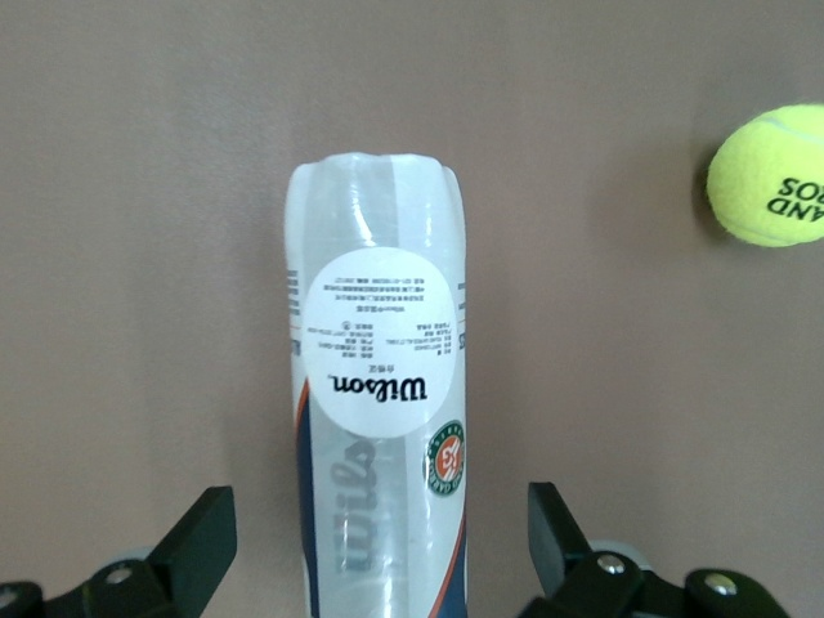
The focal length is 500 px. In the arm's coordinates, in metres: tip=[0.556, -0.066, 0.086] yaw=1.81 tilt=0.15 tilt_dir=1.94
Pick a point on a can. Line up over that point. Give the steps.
Can: at (376, 425)
Spot straight below the gripper: (376, 465)
Gap right in the image: about 0.000 m
Gap up in the image: about 0.016 m
Image right, in the arm's axes = (cos(yaw), sin(yaw)) = (cos(1.81), sin(1.81)) = (-0.237, 0.972)
Image up, in the arm's axes = (-sin(yaw), cos(yaw)) = (-0.972, -0.237)
Move = gap right * image right + gap up * image up = 0.000 * (-0.237, 0.972) + 0.016 * (-0.972, -0.237) = (-0.016, -0.004) m
New position = tip + move = (0.556, -0.066) + (-0.016, -0.004) = (0.540, -0.070) m
Length of the move = sqrt((-0.016)^2 + (-0.004)^2) = 0.016 m
Already lined up (within 0.02 m)? 0.016 < 0.02, so yes
